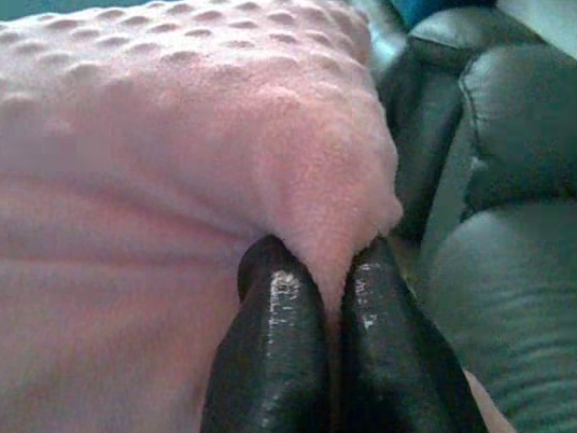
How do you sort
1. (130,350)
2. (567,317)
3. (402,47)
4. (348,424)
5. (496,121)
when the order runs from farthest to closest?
(402,47) → (496,121) → (567,317) → (130,350) → (348,424)

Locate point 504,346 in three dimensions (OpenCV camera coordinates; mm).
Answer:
(238, 144, 479)

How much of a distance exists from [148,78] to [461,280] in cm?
54.2

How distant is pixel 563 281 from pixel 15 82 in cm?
55.4

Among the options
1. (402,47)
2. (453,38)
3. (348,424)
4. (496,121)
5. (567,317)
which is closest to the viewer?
(348,424)

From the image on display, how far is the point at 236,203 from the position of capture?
0.091 m

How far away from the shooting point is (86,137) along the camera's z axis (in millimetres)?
103

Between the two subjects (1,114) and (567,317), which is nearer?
(1,114)

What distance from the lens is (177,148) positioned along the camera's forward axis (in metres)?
0.097

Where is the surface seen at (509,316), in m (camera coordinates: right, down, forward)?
(0.251, 0.113, 0.492)

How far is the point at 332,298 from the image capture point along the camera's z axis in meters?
0.069

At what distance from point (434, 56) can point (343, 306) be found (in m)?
0.827

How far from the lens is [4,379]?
8.6 cm

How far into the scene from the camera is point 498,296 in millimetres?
512

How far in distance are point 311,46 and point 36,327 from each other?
0.103m

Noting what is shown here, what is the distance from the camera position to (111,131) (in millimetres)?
102

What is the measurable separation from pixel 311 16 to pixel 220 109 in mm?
83

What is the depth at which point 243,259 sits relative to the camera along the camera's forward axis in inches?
3.22

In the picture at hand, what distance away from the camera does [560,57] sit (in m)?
0.618

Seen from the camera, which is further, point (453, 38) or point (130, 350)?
point (453, 38)

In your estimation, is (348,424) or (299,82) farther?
(299,82)

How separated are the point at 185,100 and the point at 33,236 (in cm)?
4.8

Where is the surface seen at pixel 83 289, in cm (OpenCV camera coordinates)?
(-4.7, 1.7, 9.9)
